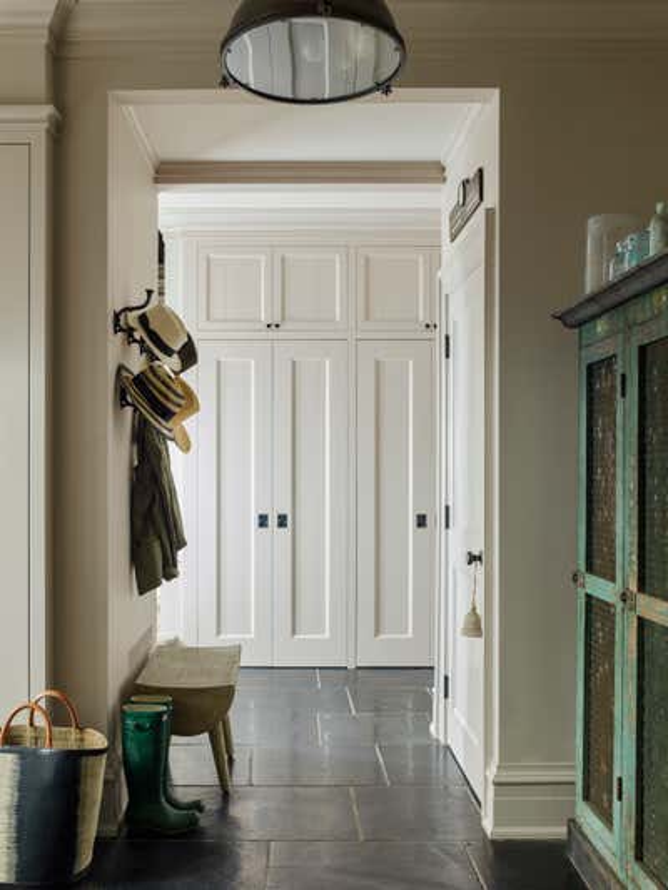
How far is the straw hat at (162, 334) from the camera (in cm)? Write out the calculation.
Opposite edges: (141, 310), (194, 366)
Actual span ≈ 30.3 cm
Span in pixels = √((194 - 141)² + (366 - 310)²) = 77 px
Focal length ≈ 960 px
Depth = focal length × actual span / span in pixels = 960 × 30.3 / 77 = 377.8 cm
